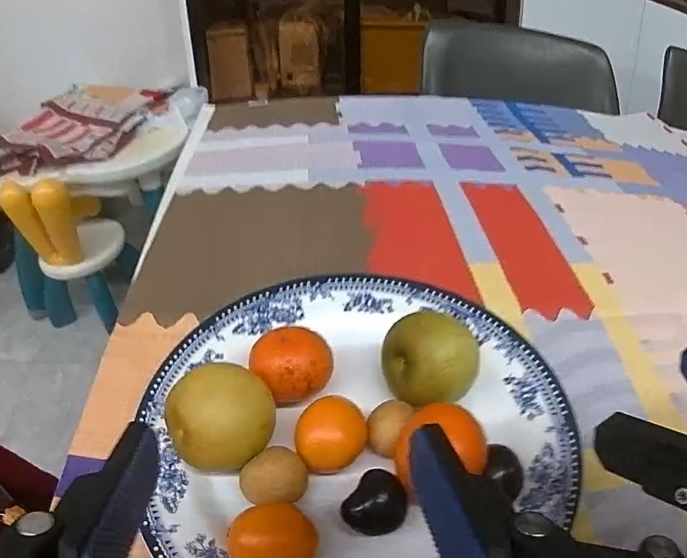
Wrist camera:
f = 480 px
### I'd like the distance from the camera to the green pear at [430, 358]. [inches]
8.1 inches

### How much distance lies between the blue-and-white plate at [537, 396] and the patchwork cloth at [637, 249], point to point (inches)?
8.8 inches

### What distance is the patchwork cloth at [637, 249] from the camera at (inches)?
14.1 inches

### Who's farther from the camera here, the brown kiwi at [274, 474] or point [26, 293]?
point [26, 293]

